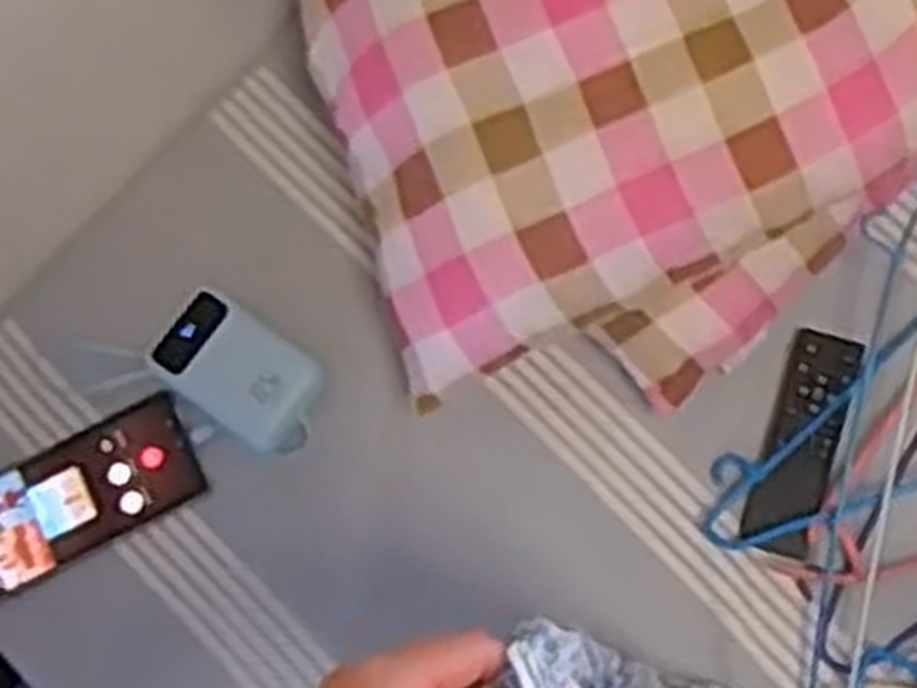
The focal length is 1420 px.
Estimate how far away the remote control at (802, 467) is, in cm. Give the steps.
Opposite edges: (831, 333), (768, 552)
Real size parallel to the image plane ≈ 14.3 cm
Size in the image = √((831 − 768)² + (552 − 333)²) = 228 px
Depth = focal length × real size ÷ size in the image = 1420 × 14.3 ÷ 228 = 89.1 cm
